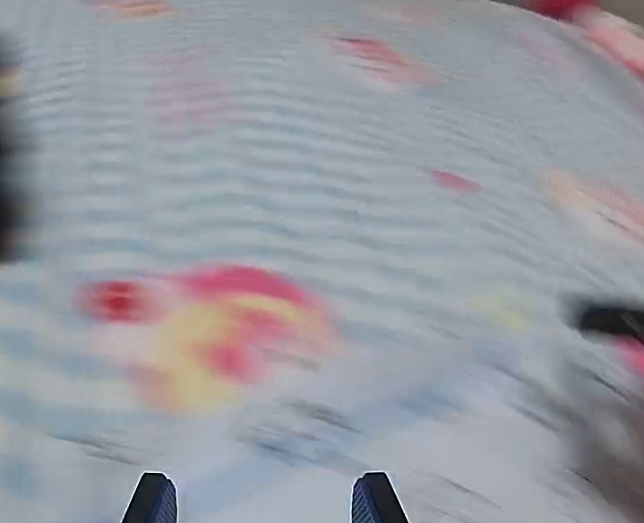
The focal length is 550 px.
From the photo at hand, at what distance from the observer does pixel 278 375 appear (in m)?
0.233

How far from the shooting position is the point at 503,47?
33.70 inches

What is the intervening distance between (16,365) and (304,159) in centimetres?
27.5

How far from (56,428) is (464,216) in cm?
32.7

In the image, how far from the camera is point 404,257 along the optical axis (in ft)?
1.144

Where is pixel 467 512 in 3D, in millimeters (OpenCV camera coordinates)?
(63, 101, 206)

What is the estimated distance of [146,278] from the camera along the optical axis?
260 millimetres

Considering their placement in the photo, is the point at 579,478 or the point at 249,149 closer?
the point at 579,478

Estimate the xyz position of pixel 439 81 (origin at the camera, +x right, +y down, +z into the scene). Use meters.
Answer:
(0.160, -0.244, 0.707)

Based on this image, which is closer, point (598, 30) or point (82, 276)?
point (82, 276)

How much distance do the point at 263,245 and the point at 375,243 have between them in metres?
0.079

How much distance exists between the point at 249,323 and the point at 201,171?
0.483ft

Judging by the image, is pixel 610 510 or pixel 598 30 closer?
pixel 610 510

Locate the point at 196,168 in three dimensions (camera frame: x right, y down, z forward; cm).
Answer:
(-8.3, -6.4, 36.3)

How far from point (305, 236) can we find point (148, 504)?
24.4 cm

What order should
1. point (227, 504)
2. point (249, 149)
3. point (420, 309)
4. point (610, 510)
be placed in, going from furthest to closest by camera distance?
point (249, 149), point (420, 309), point (610, 510), point (227, 504)

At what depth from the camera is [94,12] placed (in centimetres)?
59.7

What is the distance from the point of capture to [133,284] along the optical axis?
25.4cm

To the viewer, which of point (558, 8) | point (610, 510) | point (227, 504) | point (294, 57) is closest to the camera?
point (227, 504)

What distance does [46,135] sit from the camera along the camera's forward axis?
1.114ft

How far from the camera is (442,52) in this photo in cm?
82.4

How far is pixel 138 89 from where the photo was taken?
0.445m

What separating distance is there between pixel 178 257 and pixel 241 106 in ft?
0.724
